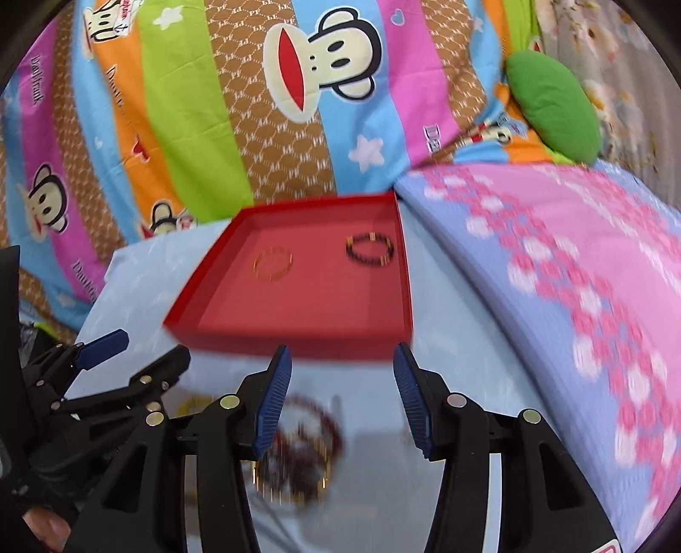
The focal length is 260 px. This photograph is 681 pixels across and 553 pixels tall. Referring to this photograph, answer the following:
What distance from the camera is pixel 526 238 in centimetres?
25.7

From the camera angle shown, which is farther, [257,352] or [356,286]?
[356,286]

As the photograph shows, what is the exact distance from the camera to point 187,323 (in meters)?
0.263

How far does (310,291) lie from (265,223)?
0.173m

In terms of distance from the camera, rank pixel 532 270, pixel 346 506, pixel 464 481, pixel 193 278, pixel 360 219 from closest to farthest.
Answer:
pixel 464 481 < pixel 346 506 < pixel 532 270 < pixel 193 278 < pixel 360 219

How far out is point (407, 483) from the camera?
0.144 meters

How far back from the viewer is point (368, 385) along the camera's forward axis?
0.684 ft

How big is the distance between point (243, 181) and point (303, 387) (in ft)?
1.131

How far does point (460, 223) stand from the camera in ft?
0.966

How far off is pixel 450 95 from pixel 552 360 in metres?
0.475

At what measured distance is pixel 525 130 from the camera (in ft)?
1.458

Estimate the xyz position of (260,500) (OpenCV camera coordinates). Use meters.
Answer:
(-0.061, 0.161, 0.143)

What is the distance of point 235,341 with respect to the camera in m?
0.212

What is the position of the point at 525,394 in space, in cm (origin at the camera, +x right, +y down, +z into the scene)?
(15.6, 9.2, 17.0)

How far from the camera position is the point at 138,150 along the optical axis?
341 mm

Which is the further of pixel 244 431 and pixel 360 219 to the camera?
pixel 360 219

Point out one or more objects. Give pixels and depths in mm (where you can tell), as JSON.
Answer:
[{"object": "blurred dark red bracelet", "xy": [313, 430]}, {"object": "green cushion", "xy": [553, 106]}, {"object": "red tray", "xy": [298, 345], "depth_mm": 205}, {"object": "black bead bracelet", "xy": [369, 250]}, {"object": "thin gold bangle", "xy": [273, 265]}]

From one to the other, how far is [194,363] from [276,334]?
0.125 metres
